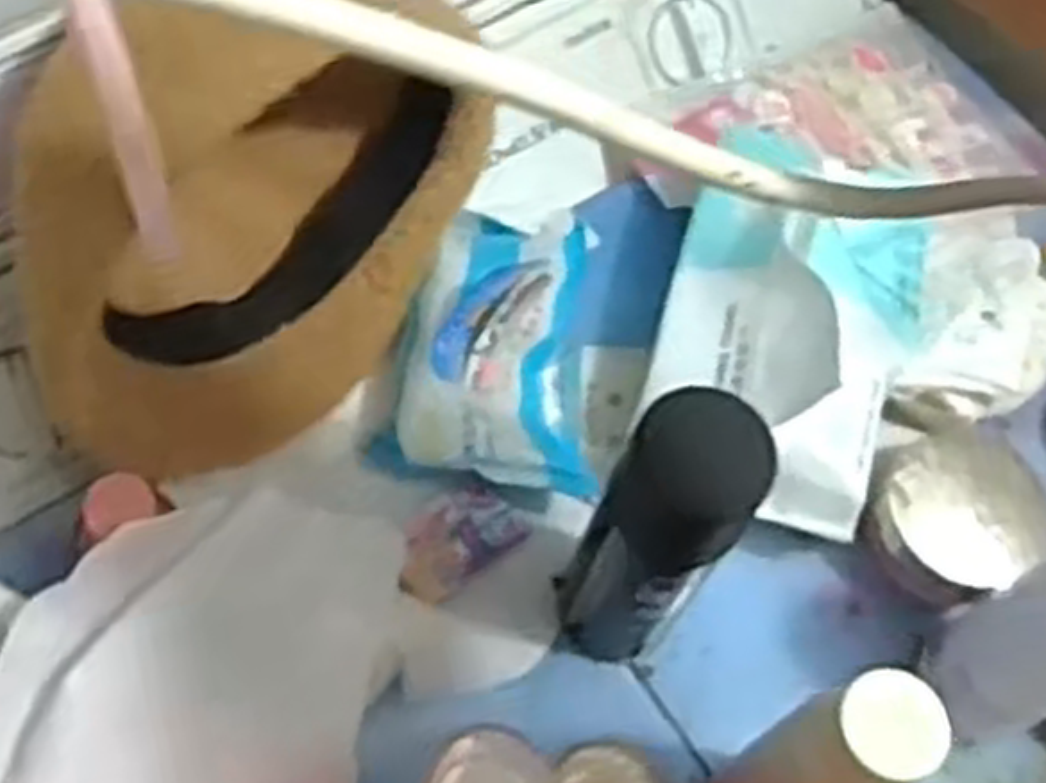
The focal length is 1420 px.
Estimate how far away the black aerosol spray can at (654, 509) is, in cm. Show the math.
Opposite edges: (731, 392), (596, 661)
True size ≈ 12.1 cm
Size in pixels = √((731 − 596)² + (661 − 392)²) = 301 px
Distance from the camera = focal length × true size / size in pixels = 1420 × 12.1 / 301 = 57.1 cm
